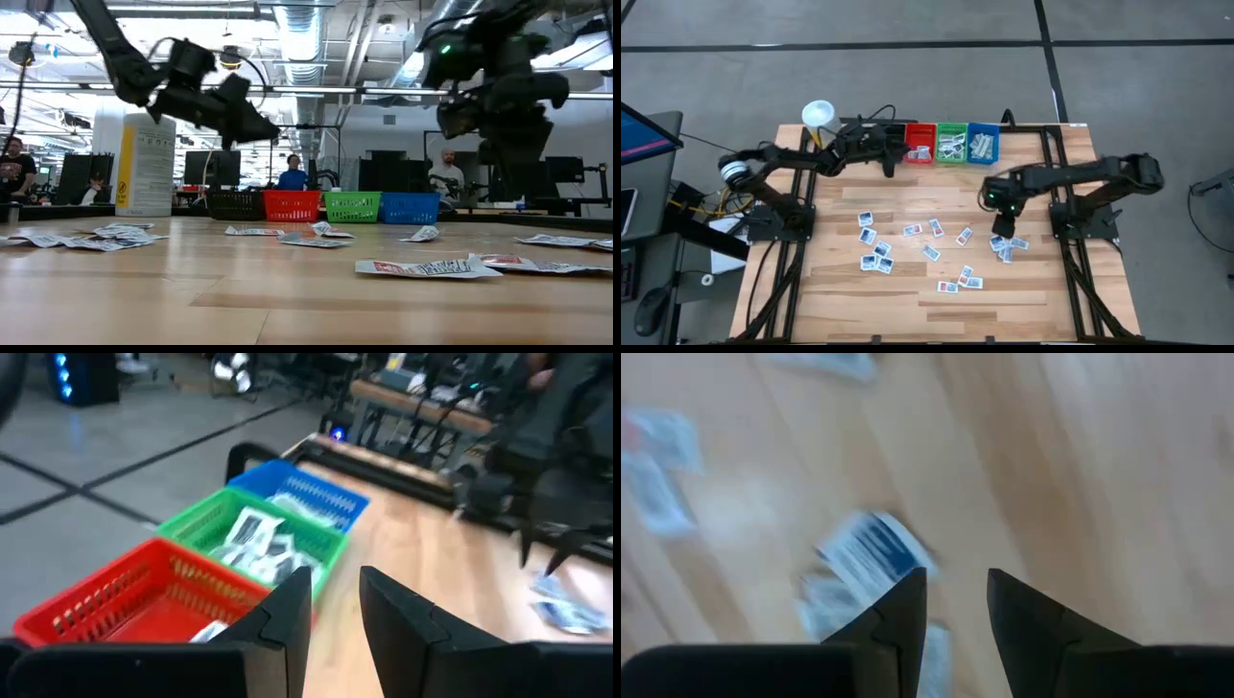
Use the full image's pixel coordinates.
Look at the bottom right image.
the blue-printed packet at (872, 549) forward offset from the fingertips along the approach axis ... 54 millimetres
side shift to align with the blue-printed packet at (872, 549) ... 40 millimetres left
